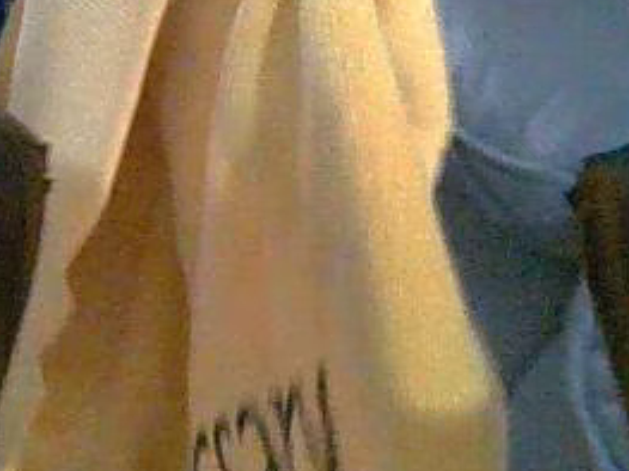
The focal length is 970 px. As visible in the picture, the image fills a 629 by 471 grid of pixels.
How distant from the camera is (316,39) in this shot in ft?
0.33

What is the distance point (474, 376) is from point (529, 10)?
0.37 m

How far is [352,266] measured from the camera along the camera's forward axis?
0.09m

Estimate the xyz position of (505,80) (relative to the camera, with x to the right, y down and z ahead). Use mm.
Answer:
(82, -68, 421)

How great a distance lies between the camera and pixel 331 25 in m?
0.10

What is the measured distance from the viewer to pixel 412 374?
3.33 inches

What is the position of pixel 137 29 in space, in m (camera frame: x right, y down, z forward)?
(-0.023, -0.027, 0.123)

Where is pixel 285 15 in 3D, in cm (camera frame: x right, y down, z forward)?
(-0.3, -2.5, 10.7)

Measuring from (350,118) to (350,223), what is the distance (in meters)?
0.01

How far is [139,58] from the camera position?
0.12m

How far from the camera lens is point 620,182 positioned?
0.321 ft

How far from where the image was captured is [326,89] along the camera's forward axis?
0.10m

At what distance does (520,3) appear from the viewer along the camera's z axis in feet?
1.43

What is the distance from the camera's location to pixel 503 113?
0.42 metres

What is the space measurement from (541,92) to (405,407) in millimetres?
344
